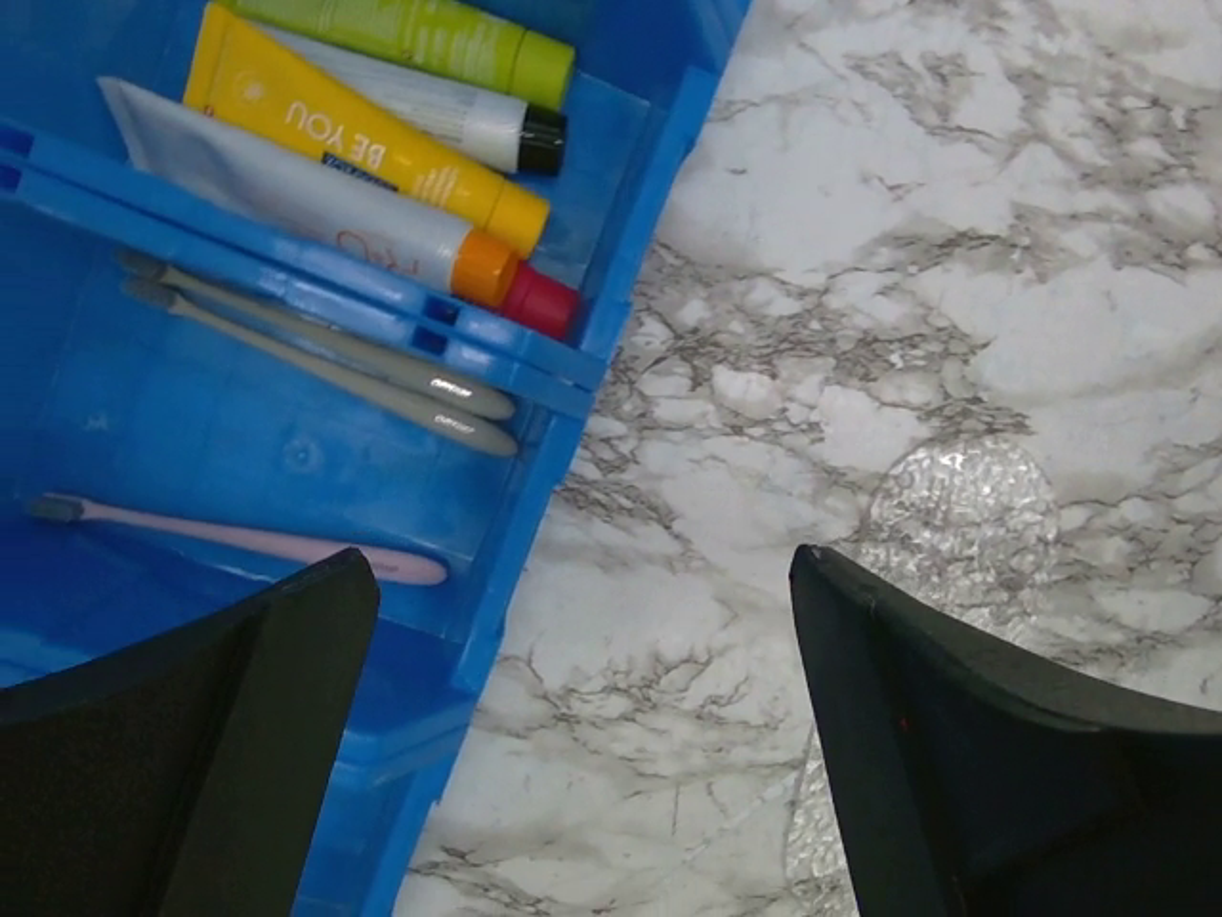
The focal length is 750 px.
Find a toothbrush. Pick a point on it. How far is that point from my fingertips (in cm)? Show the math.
Where the fingertips would meet: pixel (581, 562), depth ~ 14.9 cm
Toothbrush: pixel (58, 507), depth ~ 32.6 cm
Ahead = object depth - fingertip depth = 32.6 - 14.9 = 17.7 cm
Right of the fingertips ~ -23.9 cm
Down from the fingertips ~ -0.2 cm
Straight-line distance = sqrt(ahead**2 + right**2 + down**2) = sqrt(17.7**2 + (-23.9)**2 + (-0.2)**2) = 29.7 cm
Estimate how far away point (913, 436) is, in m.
0.397
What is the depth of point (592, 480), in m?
0.375
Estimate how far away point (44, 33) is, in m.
0.250
